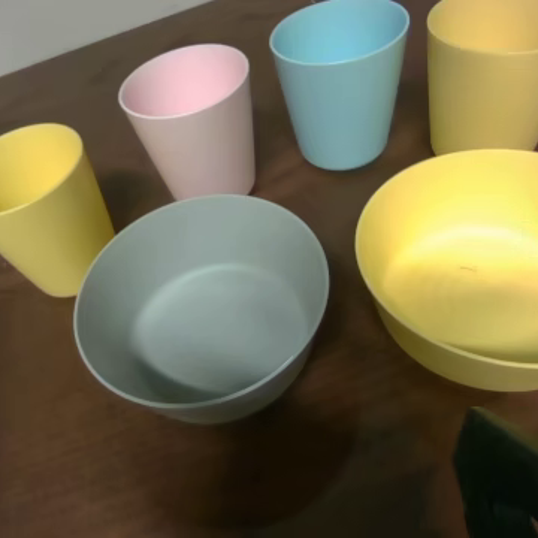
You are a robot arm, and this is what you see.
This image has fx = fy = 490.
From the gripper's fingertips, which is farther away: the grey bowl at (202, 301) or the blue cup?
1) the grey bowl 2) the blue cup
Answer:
2
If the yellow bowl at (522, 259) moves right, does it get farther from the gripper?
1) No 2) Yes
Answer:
2
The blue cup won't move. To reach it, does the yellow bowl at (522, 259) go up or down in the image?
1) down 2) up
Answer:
2
